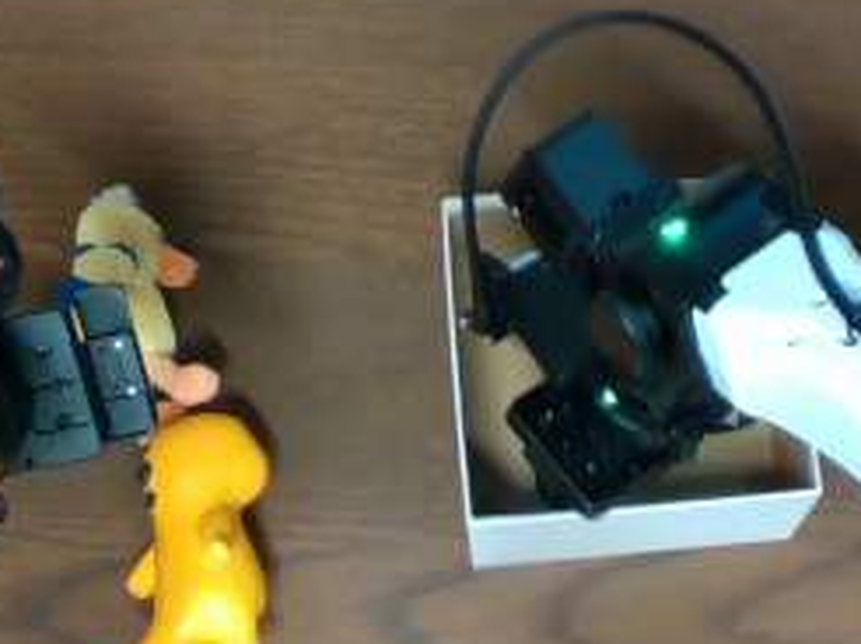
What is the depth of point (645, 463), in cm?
75.9
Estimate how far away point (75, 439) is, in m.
0.661
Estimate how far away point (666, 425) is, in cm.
72.4
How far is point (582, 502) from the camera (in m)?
0.741
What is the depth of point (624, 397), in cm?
71.4
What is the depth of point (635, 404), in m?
0.719
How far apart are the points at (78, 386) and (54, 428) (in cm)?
2.1
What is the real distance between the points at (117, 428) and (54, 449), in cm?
3.0
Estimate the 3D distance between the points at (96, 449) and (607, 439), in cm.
23.3
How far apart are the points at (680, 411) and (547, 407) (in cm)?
7.3
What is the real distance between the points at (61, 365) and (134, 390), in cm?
3.7
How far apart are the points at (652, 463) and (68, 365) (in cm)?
27.6
